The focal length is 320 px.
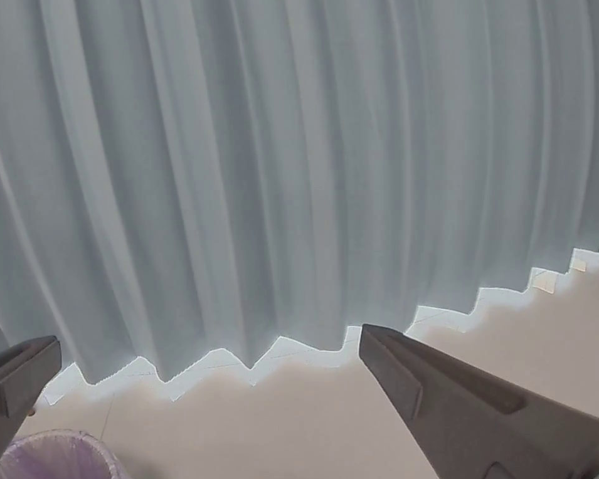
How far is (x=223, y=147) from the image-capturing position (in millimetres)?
543

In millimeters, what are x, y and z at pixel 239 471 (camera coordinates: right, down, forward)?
(-89, 456, 570)

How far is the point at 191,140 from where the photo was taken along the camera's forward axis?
55.5cm

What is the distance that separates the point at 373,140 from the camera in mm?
605

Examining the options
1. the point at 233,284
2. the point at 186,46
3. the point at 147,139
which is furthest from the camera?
the point at 233,284

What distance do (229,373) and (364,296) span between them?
0.381 meters

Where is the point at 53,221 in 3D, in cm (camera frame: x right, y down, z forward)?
(-50.6, -2.2, 54.8)

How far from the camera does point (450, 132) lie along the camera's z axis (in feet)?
2.039

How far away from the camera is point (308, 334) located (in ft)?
2.732

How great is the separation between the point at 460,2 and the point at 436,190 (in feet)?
1.217

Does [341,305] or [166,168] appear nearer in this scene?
[166,168]

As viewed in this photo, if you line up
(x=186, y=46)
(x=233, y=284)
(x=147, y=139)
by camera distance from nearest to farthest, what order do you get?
(x=186, y=46) < (x=147, y=139) < (x=233, y=284)

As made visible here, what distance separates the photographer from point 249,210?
2.125 feet

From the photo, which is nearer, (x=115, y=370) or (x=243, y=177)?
(x=243, y=177)

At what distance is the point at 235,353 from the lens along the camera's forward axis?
816mm

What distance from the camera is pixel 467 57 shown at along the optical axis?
0.559m

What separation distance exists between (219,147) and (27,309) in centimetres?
64.2

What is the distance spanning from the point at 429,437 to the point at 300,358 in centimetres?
79.8

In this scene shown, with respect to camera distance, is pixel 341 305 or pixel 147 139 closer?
pixel 147 139

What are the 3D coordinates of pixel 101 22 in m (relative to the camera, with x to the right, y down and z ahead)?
(-0.331, -0.377, 0.411)

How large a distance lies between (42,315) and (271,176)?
67.8 cm

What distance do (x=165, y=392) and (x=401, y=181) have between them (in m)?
0.731

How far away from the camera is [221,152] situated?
1.776 ft
